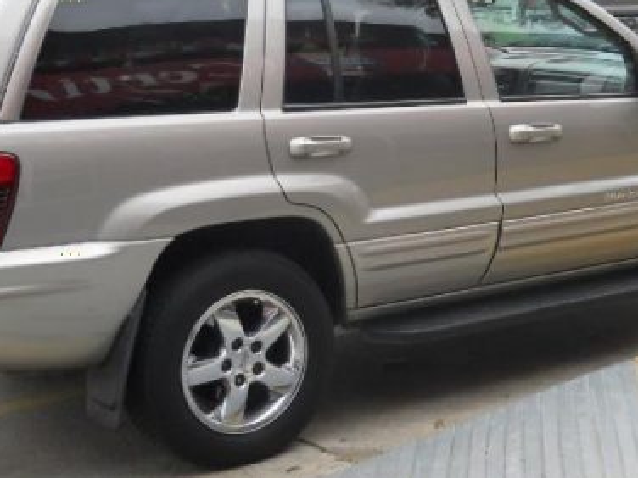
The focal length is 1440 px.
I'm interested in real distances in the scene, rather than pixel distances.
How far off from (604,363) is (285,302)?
1.92 meters

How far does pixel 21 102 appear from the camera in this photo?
4.73 metres

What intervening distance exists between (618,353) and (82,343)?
9.11 ft

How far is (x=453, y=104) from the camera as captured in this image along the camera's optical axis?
561cm

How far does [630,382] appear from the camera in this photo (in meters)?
5.79

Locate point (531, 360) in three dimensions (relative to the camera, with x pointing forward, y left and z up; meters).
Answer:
(6.53, -0.97, -0.55)

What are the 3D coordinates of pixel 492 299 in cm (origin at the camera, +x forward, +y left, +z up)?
(586, -71, -25)

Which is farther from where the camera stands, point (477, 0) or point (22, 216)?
point (477, 0)

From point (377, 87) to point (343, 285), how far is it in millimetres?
765

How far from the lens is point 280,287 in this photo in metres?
5.12

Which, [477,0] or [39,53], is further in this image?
[477,0]

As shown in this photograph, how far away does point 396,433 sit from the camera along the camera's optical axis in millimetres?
5626

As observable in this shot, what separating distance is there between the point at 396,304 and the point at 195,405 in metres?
0.96

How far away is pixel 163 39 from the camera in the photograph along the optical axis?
5.02 meters

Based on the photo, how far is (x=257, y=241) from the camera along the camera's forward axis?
523cm

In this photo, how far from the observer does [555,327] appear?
7031 millimetres

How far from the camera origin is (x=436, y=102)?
557 centimetres

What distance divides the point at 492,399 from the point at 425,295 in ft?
2.17

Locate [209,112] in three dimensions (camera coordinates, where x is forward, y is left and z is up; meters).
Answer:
(5.03, 0.38, 0.44)

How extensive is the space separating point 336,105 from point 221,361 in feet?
3.40
